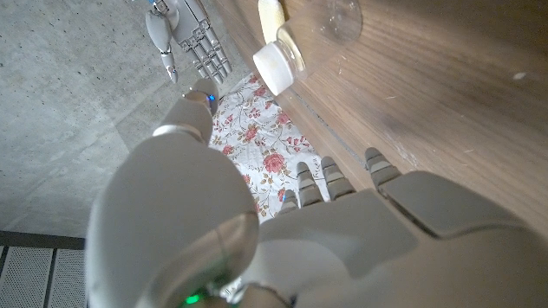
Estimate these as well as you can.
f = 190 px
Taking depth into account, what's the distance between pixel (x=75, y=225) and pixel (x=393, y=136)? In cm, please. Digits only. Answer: 177.0
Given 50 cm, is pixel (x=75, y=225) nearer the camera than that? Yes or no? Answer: No.
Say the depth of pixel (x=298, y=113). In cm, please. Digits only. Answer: 57.1
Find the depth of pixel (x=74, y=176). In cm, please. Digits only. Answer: 99.6
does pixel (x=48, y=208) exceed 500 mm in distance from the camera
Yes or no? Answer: Yes.
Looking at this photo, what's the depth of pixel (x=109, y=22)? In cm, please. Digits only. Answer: 70.2
